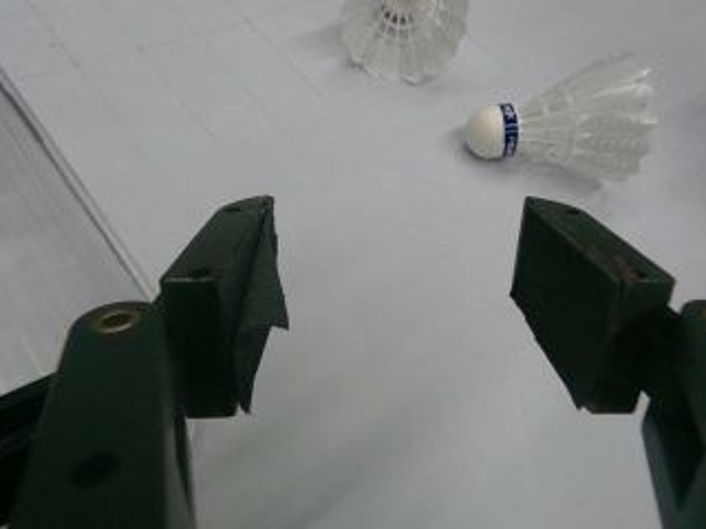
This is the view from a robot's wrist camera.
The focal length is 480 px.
**How far is the spot at pixel (669, 342) from me, looking through this camera?**
0.074 meters

**Does the spot at pixel (632, 342) appear closer to the camera than the spot at pixel (424, 181) in this picture? Write 1 for yes and 0 for no.**
1

**Report the depth value at the spot at pixel (109, 285).**
0.172 meters

**depth of the spot at pixel (199, 340)**
0.080 meters

**Check which of the spot at pixel (647, 265) and the spot at pixel (521, 124) is farther from the camera.**
The spot at pixel (521, 124)

